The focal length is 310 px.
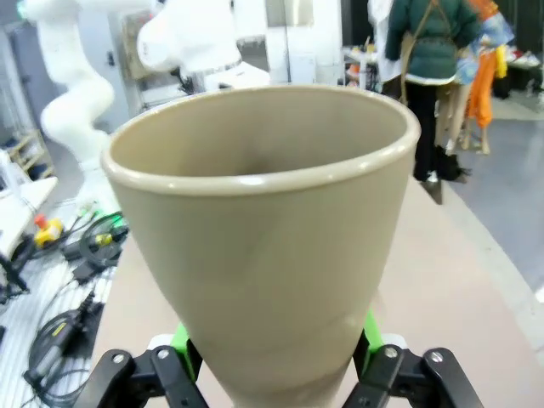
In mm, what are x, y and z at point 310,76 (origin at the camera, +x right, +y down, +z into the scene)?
(476, -1744, 3633)

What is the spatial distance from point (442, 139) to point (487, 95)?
0.644m

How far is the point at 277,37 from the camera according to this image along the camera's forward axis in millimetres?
3494

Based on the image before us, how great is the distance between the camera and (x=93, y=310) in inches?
22.01

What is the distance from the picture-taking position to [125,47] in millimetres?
3160

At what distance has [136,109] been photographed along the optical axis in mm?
3662

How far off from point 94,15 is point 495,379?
4.221 meters

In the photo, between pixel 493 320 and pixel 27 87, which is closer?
pixel 493 320

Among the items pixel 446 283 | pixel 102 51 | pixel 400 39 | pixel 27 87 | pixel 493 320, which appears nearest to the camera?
pixel 493 320

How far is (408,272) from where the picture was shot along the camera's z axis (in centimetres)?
41.9

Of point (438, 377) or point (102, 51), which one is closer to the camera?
point (438, 377)

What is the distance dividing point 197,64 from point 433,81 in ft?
5.146

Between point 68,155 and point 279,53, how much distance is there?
3004mm

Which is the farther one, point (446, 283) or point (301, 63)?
point (301, 63)

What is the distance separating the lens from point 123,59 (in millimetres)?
3183

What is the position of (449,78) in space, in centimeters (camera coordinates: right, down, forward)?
(102.6, -79.4, 147.6)

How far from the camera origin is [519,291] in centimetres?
122.4

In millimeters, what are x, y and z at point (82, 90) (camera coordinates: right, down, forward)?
(-489, -320, 646)

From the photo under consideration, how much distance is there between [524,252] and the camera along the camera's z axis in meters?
1.413

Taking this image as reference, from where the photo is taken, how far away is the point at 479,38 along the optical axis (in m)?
1.443

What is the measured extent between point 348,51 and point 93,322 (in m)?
3.189

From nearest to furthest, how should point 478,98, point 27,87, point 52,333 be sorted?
point 52,333 < point 478,98 < point 27,87

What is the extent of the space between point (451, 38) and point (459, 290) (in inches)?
67.89
